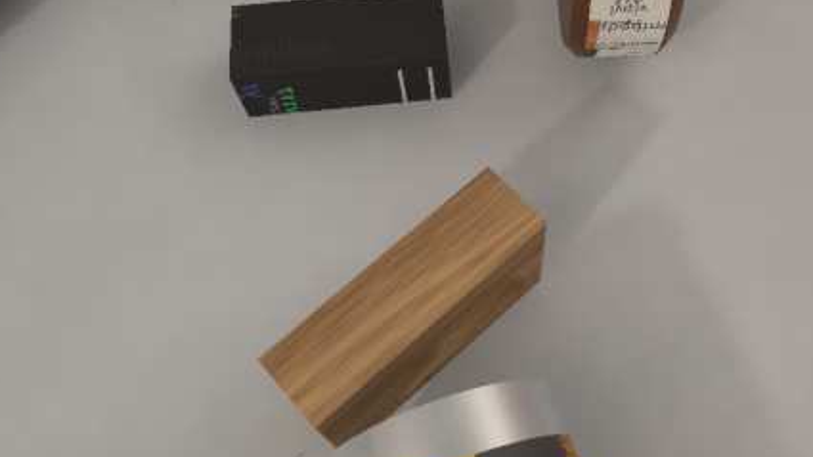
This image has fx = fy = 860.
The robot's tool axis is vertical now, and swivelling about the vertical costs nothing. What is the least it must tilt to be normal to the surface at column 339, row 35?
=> Around 0 deg
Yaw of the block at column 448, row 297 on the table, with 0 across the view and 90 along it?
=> Around 41 deg
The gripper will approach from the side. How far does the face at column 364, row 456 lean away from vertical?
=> Around 51 deg
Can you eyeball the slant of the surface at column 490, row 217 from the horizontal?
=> Around 0 deg
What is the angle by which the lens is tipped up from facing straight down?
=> Around 24 deg
